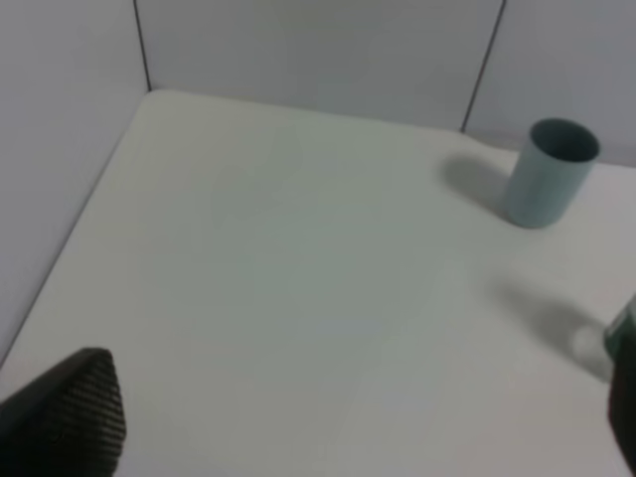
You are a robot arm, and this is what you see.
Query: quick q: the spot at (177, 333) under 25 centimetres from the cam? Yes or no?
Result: No.
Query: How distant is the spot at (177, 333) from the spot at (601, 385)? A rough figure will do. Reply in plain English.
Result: I'd say 38 centimetres.
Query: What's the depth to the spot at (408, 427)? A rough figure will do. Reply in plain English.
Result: Close to 49 centimetres.
